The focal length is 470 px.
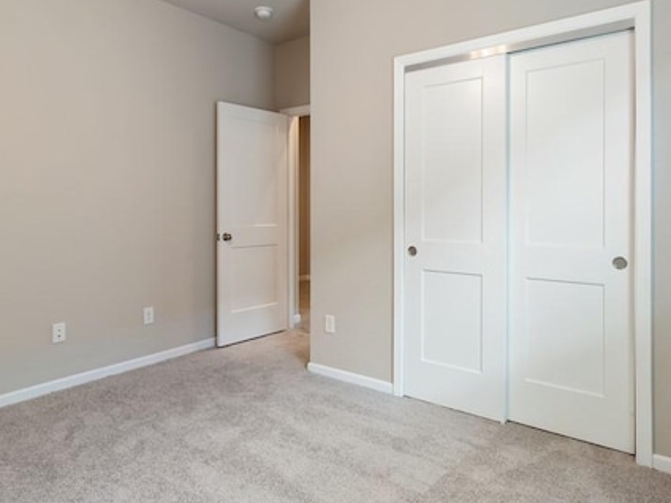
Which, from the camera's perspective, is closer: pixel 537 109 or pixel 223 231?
pixel 537 109

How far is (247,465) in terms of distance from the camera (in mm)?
2133

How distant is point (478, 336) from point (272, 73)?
3168 millimetres

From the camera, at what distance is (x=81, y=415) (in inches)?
105

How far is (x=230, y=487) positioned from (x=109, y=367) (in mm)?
1774

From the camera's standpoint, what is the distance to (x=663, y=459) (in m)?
2.11

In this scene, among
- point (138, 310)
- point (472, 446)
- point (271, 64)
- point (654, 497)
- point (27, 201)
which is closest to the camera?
point (654, 497)

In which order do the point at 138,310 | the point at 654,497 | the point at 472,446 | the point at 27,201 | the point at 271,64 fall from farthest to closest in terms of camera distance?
the point at 271,64 > the point at 138,310 > the point at 27,201 > the point at 472,446 > the point at 654,497

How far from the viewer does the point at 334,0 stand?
3088 mm

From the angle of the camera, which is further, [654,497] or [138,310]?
[138,310]

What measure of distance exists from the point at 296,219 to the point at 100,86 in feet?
6.77

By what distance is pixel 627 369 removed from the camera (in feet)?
7.33

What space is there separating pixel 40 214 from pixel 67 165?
36cm

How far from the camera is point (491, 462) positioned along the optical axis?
7.19 ft

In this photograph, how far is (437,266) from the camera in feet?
9.11

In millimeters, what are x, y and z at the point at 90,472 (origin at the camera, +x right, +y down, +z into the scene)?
(-1067, 957, 2081)

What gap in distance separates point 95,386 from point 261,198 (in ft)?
6.49

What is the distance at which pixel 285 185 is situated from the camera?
14.4ft

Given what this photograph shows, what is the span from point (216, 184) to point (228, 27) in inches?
54.6

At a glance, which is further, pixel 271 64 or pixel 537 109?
pixel 271 64

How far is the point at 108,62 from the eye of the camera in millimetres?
3151

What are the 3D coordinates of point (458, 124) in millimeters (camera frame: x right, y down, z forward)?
(698, -730, 2620)

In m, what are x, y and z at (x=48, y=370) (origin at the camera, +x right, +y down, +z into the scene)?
(-1.83, 0.75, 2.99)
